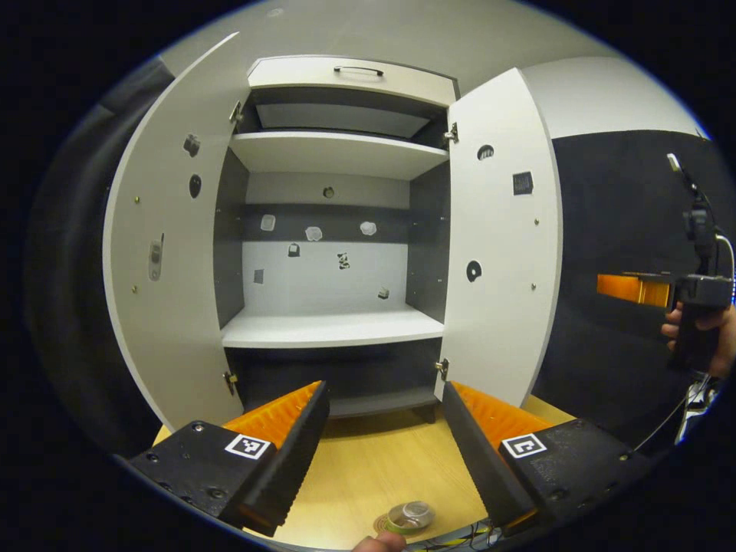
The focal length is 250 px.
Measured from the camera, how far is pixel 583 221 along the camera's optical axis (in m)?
0.742

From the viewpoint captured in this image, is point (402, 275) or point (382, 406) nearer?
point (382, 406)

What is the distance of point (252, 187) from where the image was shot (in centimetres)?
60.5

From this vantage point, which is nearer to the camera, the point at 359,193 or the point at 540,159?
the point at 540,159

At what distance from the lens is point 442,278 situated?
516mm

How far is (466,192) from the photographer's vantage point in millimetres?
408

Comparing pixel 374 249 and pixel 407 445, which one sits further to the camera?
pixel 374 249

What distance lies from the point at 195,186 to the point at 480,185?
1.493 feet

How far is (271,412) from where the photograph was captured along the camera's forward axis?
0.330 feet

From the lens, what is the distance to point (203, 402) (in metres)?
0.256

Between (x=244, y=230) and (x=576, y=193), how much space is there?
1.326m

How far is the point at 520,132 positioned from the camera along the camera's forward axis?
256 mm

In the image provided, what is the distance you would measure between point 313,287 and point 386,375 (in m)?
0.341

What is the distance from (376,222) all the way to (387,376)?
49.5cm

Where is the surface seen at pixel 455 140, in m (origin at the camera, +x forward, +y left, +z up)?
(0.425, -0.179, 0.330)

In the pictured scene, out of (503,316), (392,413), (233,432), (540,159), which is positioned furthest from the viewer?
(392,413)

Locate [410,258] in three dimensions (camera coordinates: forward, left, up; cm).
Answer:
(71.2, -12.5, 5.8)

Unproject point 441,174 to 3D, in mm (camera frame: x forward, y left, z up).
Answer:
(513, -170, 273)

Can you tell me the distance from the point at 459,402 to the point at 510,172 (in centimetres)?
35.9

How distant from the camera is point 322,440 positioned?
18.12 inches

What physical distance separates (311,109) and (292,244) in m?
0.425

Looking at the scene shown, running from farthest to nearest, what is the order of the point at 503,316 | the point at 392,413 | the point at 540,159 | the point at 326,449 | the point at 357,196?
the point at 357,196 → the point at 392,413 → the point at 326,449 → the point at 503,316 → the point at 540,159

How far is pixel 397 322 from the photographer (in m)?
0.544
